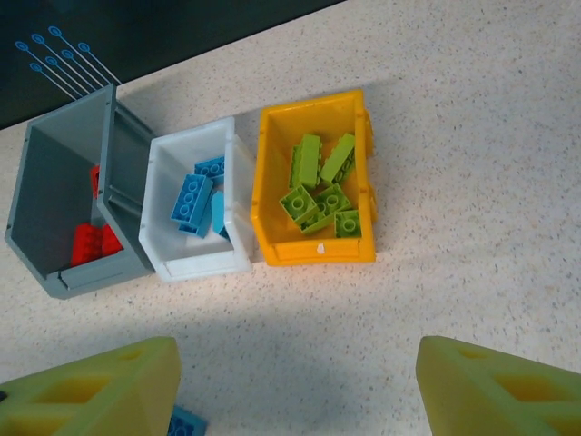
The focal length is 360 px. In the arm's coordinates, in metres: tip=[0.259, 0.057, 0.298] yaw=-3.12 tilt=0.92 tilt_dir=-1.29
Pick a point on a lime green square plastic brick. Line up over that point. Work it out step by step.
Lime green square plastic brick: pixel (331, 200)
Where the gripper would land: (392, 373)
Gap right in the image ≈ -0.046 m
Gap up in the image ≈ 0.184 m
Image right, in the arm's axes = (cos(yaw), sin(yaw)) = (cos(-3.12), sin(-3.12)) = (-1.000, -0.022)
Image up, in the arm's axes = (-sin(yaw), cos(yaw)) = (0.022, -1.000)
Move = gap right × image right + gap up × image up = -0.046 × (-1.000, -0.022) + 0.184 × (0.022, -1.000) = (0.050, -0.183) m
New position = tip + move = (0.259, 0.057) + (0.050, -0.183) = (0.309, -0.126) m
Length of the move = √(0.050² + (-0.183)²) = 0.190 m
Lined up to begin with (within 0.02 m)? 0.190 ≥ 0.02, so no
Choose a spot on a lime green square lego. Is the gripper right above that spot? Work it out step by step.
Lime green square lego: pixel (297, 203)
Where the gripper would land: (392, 373)
Gap right in the image ≈ -0.081 m
Gap up in the image ≈ 0.176 m
Image right, in the arm's axes = (cos(yaw), sin(yaw)) = (cos(-3.12), sin(-3.12)) = (-1.000, -0.022)
Image up, in the arm's axes = (-sin(yaw), cos(yaw)) = (0.022, -1.000)
Move = gap right × image right + gap up × image up = -0.081 × (-1.000, -0.022) + 0.176 × (0.022, -1.000) = (0.085, -0.174) m
New position = tip + move = (0.259, 0.057) + (0.085, -0.174) = (0.344, -0.117) m
Length of the move = √(0.085² + (-0.174)²) = 0.194 m
Lined up (within 0.02 m)? 0.194 ≥ 0.02, so no
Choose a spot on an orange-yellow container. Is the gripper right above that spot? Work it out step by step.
Orange-yellow container: pixel (329, 117)
Where the gripper would land: (392, 373)
Gap right in the image ≈ -0.035 m
Gap up in the image ≈ 0.273 m
Image right, in the arm's axes = (cos(yaw), sin(yaw)) = (cos(-3.12), sin(-3.12)) = (-1.000, -0.022)
Image up, in the arm's axes = (-sin(yaw), cos(yaw)) = (0.022, -1.000)
Move = gap right × image right + gap up × image up = -0.035 × (-1.000, -0.022) + 0.273 × (0.022, -1.000) = (0.041, -0.272) m
New position = tip + move = (0.259, 0.057) + (0.041, -0.272) = (0.300, -0.215) m
Length of the move = √(0.041² + (-0.272)²) = 0.275 m
Lined up (within 0.02 m)? 0.275 ≥ 0.02, so no
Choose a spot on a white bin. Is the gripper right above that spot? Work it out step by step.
White bin: pixel (180, 256)
Where the gripper would land: (392, 373)
Gap right in the image ≈ -0.250 m
Gap up in the image ≈ 0.140 m
Image right, in the arm's axes = (cos(yaw), sin(yaw)) = (cos(-3.12), sin(-3.12)) = (-1.000, -0.022)
Image up, in the arm's axes = (-sin(yaw), cos(yaw)) = (0.022, -1.000)
Move = gap right × image right + gap up × image up = -0.250 × (-1.000, -0.022) + 0.140 × (0.022, -1.000) = (0.253, -0.135) m
New position = tip + move = (0.259, 0.057) + (0.253, -0.135) = (0.512, -0.078) m
Length of the move = √(0.253² + (-0.135)²) = 0.287 m
Lined up (within 0.02 m)? 0.287 ≥ 0.02, so no
